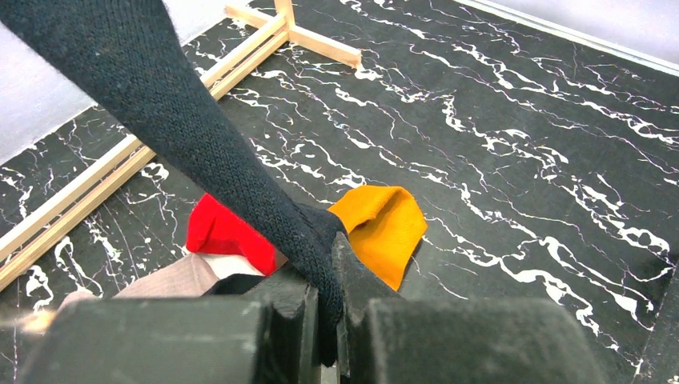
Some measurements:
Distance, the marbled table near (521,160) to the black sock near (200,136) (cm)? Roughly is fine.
42

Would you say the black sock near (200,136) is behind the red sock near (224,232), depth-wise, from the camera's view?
no

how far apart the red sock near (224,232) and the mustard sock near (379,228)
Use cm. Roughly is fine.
15

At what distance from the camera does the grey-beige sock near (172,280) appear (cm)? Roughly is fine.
35

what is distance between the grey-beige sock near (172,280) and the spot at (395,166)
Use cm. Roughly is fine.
28

